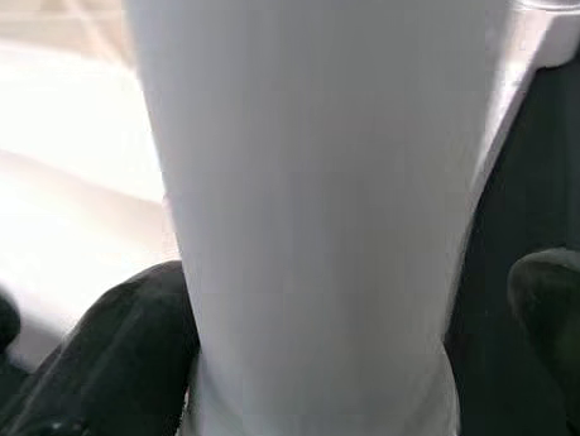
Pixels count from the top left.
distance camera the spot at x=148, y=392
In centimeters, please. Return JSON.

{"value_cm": 6.2}

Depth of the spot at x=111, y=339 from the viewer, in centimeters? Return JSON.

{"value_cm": 6.3}

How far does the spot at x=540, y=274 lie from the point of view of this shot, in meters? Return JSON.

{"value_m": 0.088}

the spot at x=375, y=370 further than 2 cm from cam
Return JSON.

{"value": true}

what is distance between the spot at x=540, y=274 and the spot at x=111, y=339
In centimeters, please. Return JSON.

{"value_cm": 7.0}

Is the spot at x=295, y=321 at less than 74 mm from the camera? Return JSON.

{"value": true}

